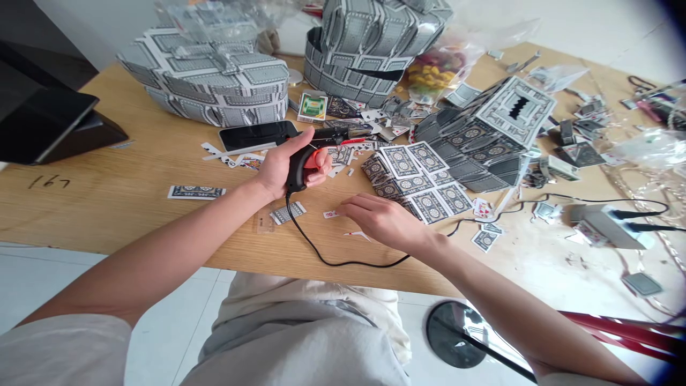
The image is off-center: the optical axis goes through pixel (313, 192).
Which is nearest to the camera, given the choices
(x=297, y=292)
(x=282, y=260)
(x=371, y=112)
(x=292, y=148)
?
(x=292, y=148)

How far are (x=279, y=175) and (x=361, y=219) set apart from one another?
0.458 feet

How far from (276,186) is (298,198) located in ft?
0.26

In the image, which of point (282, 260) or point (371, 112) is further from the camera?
point (371, 112)

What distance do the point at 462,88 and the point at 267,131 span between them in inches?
23.28

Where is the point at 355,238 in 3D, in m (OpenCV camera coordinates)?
(0.076, 0.110, 0.301)

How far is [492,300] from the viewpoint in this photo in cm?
20.8

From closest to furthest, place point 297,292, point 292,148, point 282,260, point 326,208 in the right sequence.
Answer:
point 292,148 < point 282,260 < point 326,208 < point 297,292

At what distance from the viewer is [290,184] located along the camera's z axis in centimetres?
24.2

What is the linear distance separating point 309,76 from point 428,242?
1.666 ft

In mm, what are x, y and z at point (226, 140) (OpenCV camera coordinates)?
(-196, -157, 381)

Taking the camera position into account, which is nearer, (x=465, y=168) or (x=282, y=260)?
(x=282, y=260)

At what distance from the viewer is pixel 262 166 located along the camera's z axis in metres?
0.22

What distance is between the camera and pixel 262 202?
255 millimetres

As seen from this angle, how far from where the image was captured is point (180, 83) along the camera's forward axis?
23.6cm

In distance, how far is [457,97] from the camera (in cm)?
48.3

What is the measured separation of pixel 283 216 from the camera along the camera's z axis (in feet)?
0.96

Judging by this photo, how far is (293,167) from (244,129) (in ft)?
0.69

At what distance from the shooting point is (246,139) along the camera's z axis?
394 mm

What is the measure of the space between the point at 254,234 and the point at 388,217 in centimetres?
20.9

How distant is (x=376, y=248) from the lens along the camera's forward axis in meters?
0.30

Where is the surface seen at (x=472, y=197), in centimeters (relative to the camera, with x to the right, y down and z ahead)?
(36.3, 1.5, 38.3)

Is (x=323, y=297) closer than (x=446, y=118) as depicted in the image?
Yes
